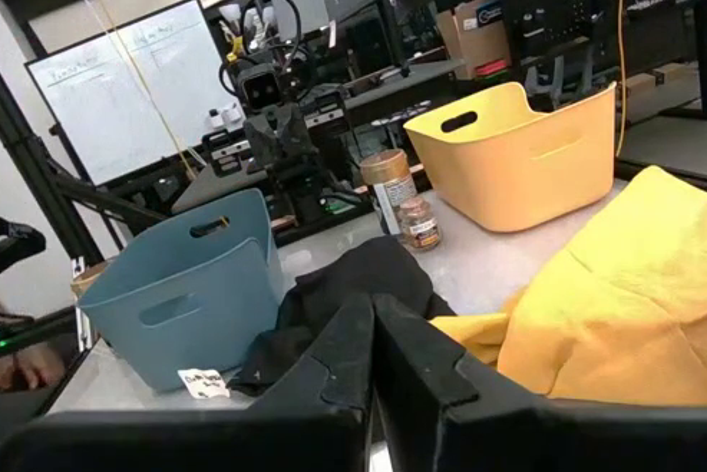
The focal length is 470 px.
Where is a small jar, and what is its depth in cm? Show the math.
Location: (416, 217)
Edges: (411, 197), (426, 250)
Apparent span = √((426 − 411)² + (250 − 197)²) = 55 px
Physical span ≈ 6.6 cm
Distance = focal length × physical span ÷ apparent span = 470 × 6.6 ÷ 55 = 56.4 cm
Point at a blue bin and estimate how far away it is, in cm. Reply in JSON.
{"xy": [181, 303], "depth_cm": 45.7}
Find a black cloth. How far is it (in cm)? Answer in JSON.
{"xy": [375, 268], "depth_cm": 41.7}
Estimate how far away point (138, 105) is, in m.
3.117
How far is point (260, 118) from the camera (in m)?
0.562
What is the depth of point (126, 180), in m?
3.284
